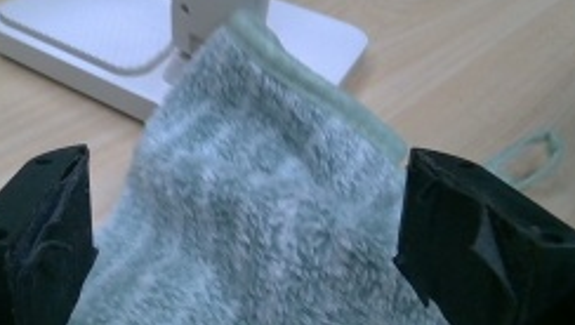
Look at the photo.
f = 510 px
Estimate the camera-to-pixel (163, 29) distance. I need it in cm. 24.1
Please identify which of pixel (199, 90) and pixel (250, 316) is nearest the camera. pixel (250, 316)
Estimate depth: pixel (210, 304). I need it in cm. 14.1
